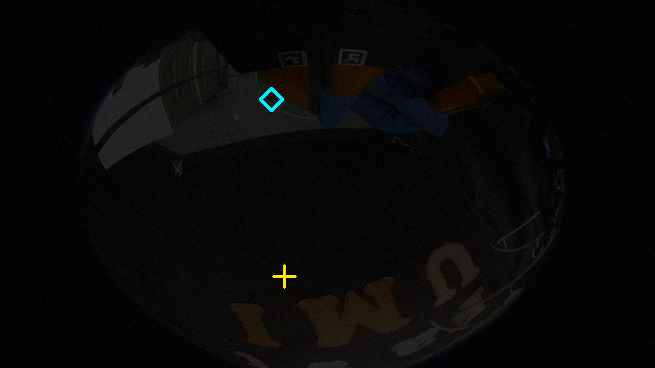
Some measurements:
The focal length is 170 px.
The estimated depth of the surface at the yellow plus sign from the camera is 20.4 inches.
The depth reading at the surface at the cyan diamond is 18.6 inches.
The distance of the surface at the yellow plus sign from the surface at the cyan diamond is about 28.9 inches.
